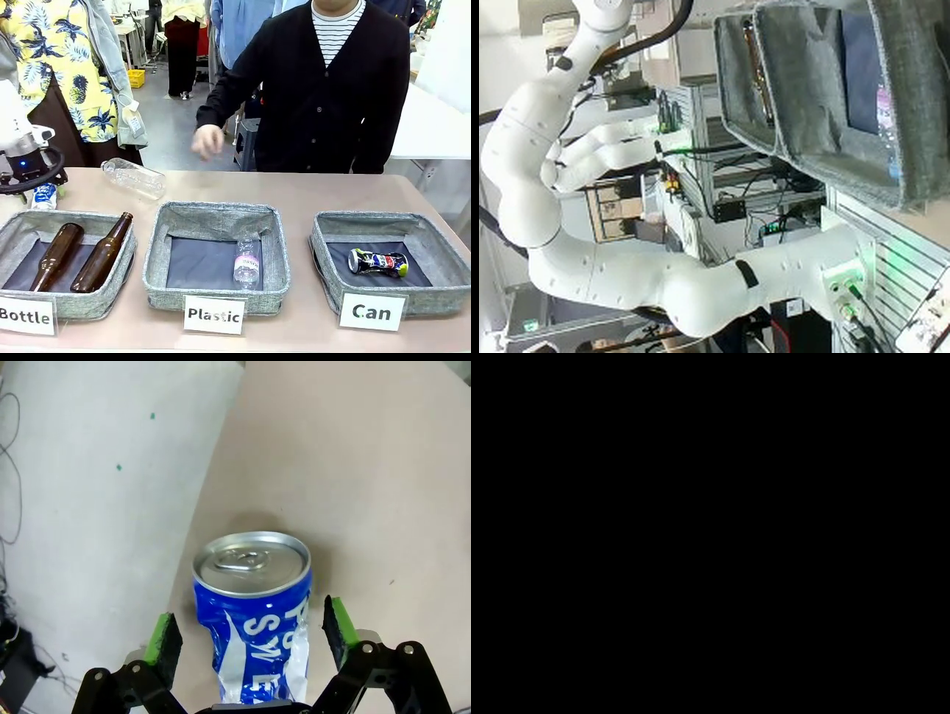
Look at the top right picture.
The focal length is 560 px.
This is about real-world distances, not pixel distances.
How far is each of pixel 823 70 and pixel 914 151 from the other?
288 mm

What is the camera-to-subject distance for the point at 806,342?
2302 mm

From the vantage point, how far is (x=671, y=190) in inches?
113.03

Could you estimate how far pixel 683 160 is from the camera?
254.8cm

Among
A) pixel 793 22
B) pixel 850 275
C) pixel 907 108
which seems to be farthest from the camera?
pixel 850 275

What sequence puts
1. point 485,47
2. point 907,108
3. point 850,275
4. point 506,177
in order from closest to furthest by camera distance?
point 907,108
point 506,177
point 850,275
point 485,47

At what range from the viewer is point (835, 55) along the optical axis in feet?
2.338

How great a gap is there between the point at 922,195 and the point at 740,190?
2152mm

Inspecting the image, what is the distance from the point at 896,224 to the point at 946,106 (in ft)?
1.613

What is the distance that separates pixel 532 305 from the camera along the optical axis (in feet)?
18.012

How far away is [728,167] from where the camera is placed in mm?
2692

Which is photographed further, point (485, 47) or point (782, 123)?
point (485, 47)

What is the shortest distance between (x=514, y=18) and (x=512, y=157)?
5011 mm

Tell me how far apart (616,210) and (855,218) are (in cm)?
261.4

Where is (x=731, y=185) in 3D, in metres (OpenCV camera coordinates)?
(0.080, 0.044, 2.660)

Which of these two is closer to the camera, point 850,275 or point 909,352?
point 909,352

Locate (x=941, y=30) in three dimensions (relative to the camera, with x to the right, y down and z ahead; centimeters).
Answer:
(20.1, -13.7, 46.6)

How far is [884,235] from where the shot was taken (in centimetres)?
97.3

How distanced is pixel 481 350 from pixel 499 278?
4.422 ft

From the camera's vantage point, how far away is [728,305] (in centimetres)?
100.2

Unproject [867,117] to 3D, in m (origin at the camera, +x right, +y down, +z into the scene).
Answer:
(0.191, -0.077, 0.687)

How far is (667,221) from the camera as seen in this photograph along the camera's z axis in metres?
3.177

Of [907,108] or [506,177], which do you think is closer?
[907,108]
